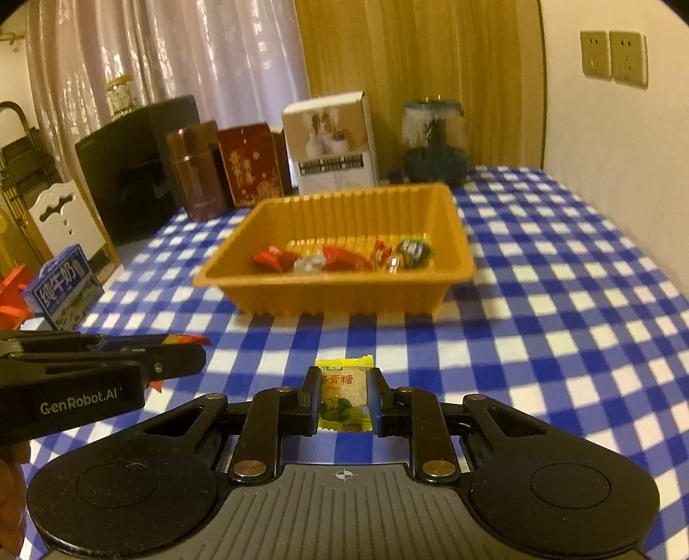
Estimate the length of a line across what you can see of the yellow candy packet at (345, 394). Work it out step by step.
Real span ≈ 3.2 cm
Opposite edges: (344, 358), (347, 431)
Apparent span = sqrt((347 - 344)^2 + (431 - 358)^2) = 73 px
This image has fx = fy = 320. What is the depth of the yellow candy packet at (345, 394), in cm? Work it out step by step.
Depth = focal length * real span / apparent span = 320 * 3.2 / 73 = 14.0 cm
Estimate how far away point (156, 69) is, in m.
1.08
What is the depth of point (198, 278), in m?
0.31
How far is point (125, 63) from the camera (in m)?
1.01
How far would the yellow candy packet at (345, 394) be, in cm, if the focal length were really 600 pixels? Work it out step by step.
Depth = focal length * real span / apparent span = 600 * 3.2 / 73 = 26.3 cm
